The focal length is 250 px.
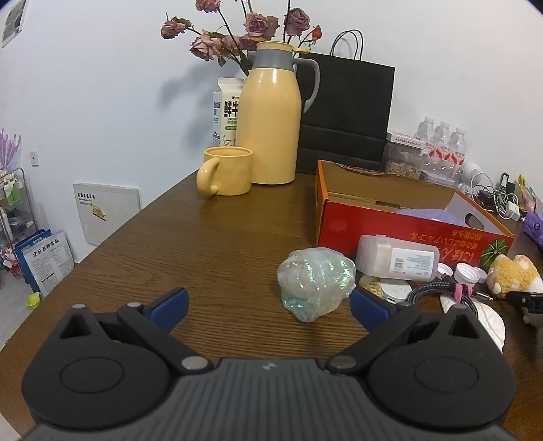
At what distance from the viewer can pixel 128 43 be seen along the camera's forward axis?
2.070 ft

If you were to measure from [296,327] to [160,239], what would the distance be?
0.212 metres

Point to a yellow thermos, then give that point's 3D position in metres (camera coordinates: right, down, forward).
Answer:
(271,118), at (0.003, -0.214, 0.471)

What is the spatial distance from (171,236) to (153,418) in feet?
1.012

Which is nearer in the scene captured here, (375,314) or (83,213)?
(375,314)

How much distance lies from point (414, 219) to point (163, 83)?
82.9 cm

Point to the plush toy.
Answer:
(512, 271)

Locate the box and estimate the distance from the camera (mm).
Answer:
[407,233], 283 mm

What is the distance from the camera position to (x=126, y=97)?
73.0 centimetres

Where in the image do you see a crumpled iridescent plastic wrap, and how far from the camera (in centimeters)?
(315,281), 19.2 centimeters

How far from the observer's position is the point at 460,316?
7.5cm

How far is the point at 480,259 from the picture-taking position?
280mm

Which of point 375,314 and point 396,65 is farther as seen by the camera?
point 396,65

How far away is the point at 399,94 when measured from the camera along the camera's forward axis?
612 mm

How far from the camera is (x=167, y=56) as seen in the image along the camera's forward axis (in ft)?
2.141

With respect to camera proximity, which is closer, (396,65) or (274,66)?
(274,66)

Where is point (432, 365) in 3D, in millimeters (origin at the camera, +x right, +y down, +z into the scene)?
(43, 37, 49)

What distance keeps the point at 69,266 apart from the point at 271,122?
138.9 cm

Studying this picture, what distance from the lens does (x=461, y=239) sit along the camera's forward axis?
27.2cm

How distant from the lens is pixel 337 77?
54.3cm

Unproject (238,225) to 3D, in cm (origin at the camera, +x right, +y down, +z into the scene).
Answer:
(-4.7, -0.2, 37.0)
